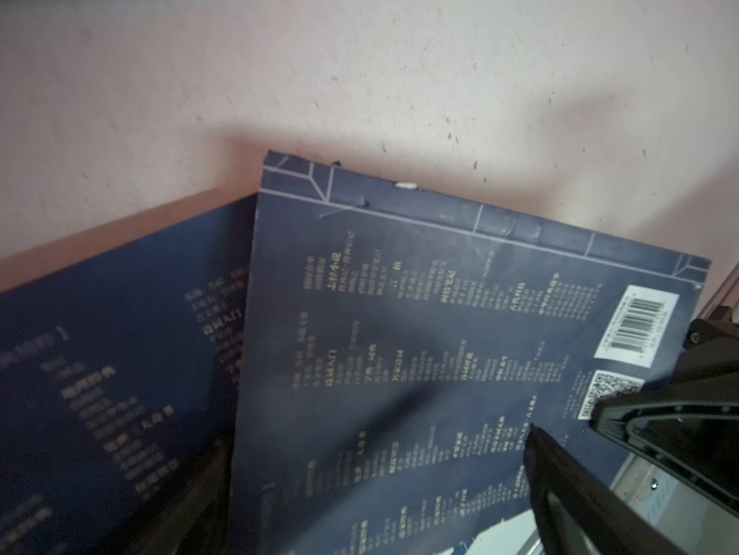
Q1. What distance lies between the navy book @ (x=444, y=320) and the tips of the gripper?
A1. 45 millimeters.

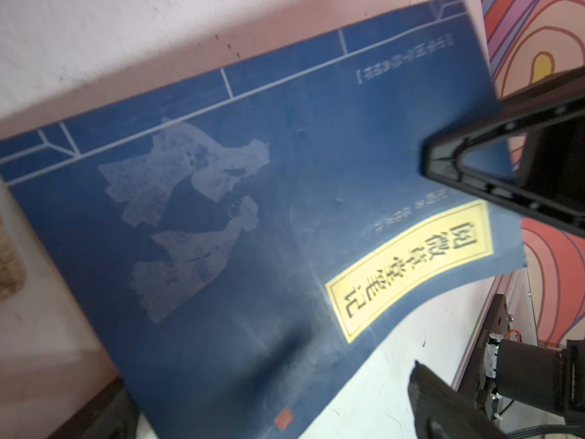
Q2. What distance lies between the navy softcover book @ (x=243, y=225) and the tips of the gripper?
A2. 53 millimeters.

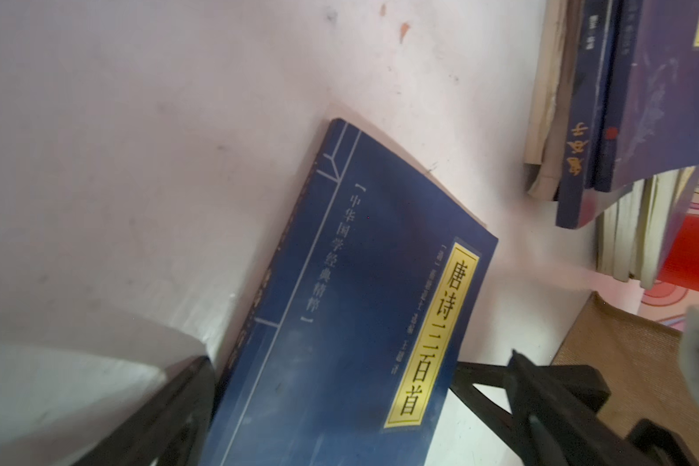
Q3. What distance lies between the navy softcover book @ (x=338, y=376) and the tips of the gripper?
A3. 37 millimeters.

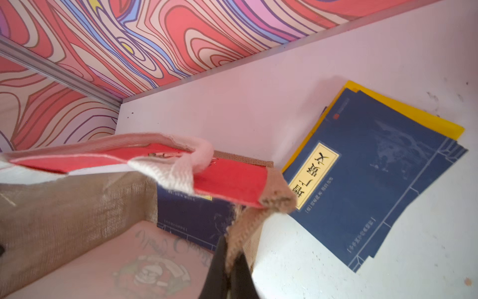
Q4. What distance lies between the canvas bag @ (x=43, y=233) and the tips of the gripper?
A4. 284 millimeters.

